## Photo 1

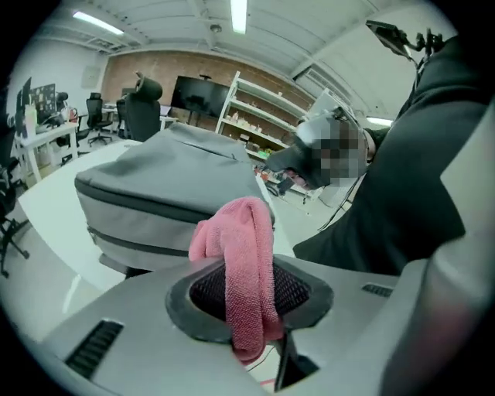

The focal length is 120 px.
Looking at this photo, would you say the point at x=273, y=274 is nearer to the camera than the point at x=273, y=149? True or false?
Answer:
true
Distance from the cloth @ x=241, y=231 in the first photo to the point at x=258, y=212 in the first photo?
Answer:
0.8 inches
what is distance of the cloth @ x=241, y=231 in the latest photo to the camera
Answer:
3.3 inches
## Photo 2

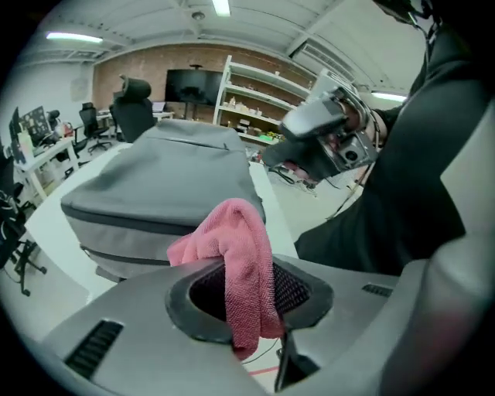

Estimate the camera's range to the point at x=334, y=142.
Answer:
5.6 inches
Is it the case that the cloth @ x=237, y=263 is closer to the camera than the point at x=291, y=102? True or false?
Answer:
true
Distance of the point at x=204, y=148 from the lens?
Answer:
10.1 inches
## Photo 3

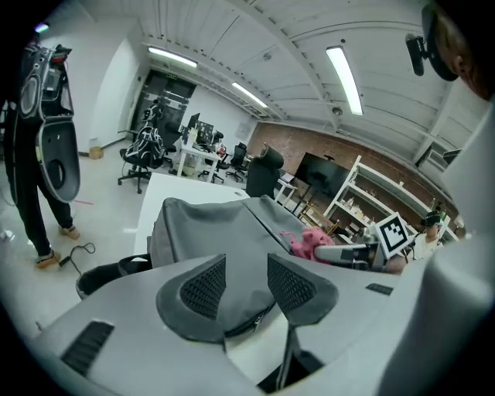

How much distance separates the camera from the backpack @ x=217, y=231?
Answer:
9.4 inches
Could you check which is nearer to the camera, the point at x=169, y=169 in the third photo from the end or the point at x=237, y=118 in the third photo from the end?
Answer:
the point at x=169, y=169 in the third photo from the end
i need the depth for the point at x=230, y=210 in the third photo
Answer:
12.5 inches
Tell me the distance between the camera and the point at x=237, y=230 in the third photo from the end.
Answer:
3.3 inches
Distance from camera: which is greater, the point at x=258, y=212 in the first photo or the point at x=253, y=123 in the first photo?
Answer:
the point at x=253, y=123 in the first photo
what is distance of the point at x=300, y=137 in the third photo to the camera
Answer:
132.5 inches
